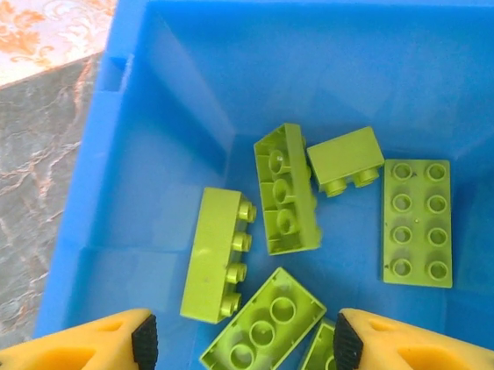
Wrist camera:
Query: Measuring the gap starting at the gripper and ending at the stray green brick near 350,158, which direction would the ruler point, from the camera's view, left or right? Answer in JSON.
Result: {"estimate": "right"}
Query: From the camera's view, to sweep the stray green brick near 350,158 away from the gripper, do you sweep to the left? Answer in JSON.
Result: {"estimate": "no"}
